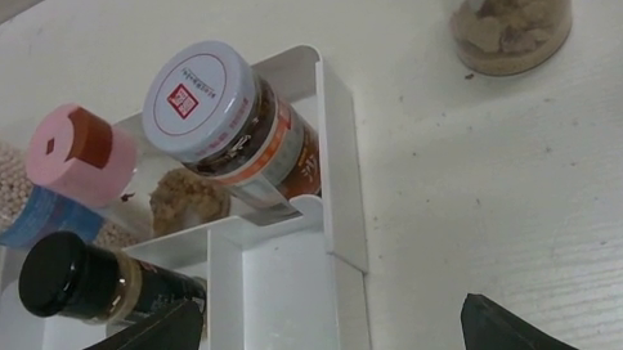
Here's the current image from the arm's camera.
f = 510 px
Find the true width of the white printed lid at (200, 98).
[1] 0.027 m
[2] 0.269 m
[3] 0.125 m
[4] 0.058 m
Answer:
[4] 0.058 m
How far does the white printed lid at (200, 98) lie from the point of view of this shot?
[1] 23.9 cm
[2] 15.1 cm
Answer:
[1] 23.9 cm
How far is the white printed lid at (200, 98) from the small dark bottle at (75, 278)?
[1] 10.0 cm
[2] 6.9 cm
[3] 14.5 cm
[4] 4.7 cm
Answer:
[1] 10.0 cm
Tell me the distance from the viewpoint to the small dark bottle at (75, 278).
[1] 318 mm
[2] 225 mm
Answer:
[2] 225 mm
